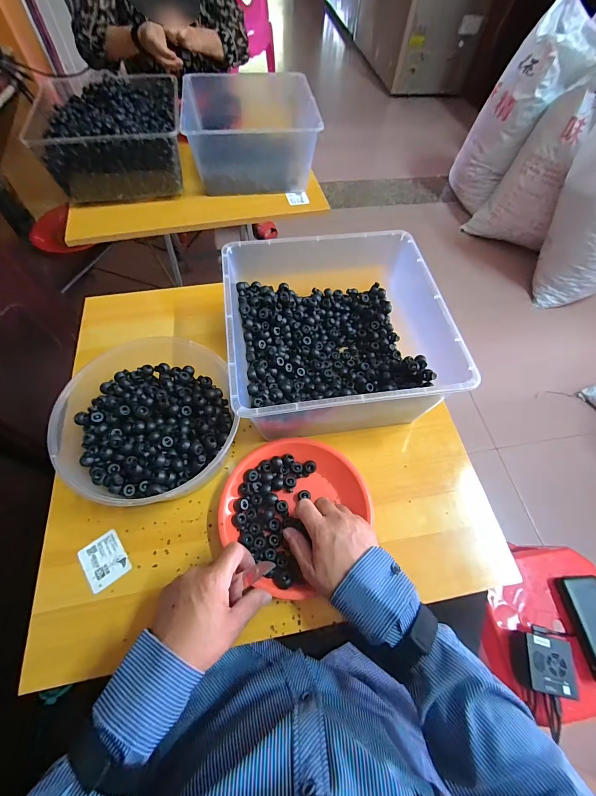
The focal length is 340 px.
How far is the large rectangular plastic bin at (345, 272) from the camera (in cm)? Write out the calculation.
Edge pixels: (228, 372), (480, 374)
Physical size ≈ 39.1 cm
Apparent size = √((480 - 228)² + (374 - 372)²) = 252 px
Depth = focal length × physical size / apparent size = 340 × 39.1 / 252 = 52.8 cm
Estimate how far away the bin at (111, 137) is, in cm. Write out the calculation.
Edge pixels: (21, 137), (177, 137)
Physical size ≈ 37.0 cm
Apparent size = 177 - 21 = 156 px
Depth = focal length × physical size / apparent size = 340 × 37.0 / 156 = 80.6 cm
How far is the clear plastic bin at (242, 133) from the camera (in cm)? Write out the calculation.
Edge pixels: (179, 126), (323, 126)
Physical size ≈ 34.9 cm
Apparent size = 323 - 179 = 144 px
Depth = focal length × physical size / apparent size = 340 × 34.9 / 144 = 82.4 cm
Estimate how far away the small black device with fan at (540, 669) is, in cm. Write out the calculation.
Edge pixels: (544, 633), (544, 695)
Physical size ≈ 10.4 cm
Apparent size = 695 - 633 = 62 px
Depth = focal length × physical size / apparent size = 340 × 10.4 / 62 = 57.0 cm
